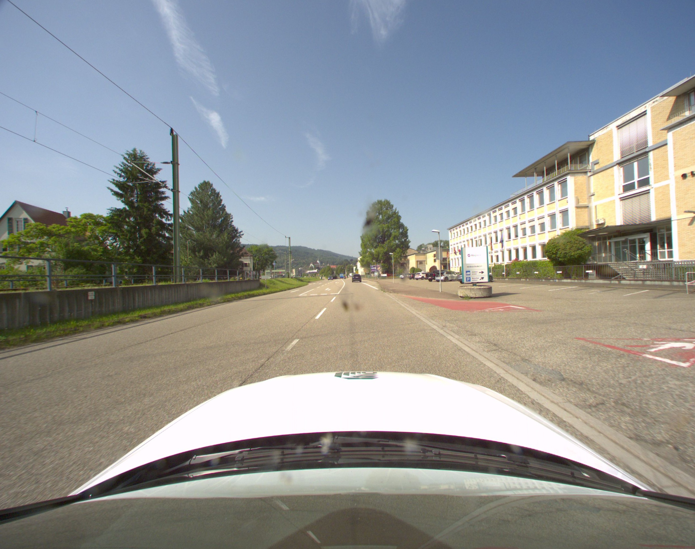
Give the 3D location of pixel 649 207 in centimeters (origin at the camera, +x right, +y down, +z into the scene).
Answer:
(2642, -575, 2316)

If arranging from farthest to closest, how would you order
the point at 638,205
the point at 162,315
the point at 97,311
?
the point at 638,205 → the point at 162,315 → the point at 97,311

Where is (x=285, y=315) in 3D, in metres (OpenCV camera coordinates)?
(-2.57, 1.64, 10.07)

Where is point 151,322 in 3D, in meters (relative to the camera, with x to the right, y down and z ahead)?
(-7.29, 1.76, 9.45)

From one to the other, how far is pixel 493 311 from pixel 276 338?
7836 mm

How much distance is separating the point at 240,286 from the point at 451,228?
51.5 m

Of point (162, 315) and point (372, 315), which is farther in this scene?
point (162, 315)

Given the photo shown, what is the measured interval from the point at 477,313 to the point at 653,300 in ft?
25.3

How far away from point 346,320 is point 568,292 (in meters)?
14.6

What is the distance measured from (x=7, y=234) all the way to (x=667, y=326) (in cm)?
5473

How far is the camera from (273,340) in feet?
20.6

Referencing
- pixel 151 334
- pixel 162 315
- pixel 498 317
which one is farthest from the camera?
pixel 162 315

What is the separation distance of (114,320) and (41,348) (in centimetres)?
303

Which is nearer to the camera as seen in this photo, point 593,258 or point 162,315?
point 162,315

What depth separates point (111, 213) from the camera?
31730mm

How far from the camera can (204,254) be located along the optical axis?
58.6 m

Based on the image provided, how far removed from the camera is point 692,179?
61.3ft

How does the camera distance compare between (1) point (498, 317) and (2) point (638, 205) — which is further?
(2) point (638, 205)

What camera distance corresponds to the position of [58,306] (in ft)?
26.7

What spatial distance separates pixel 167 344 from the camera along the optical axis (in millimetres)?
6104

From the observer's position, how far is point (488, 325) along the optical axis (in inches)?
284

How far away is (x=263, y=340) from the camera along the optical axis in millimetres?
6284

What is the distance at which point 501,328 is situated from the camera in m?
6.85
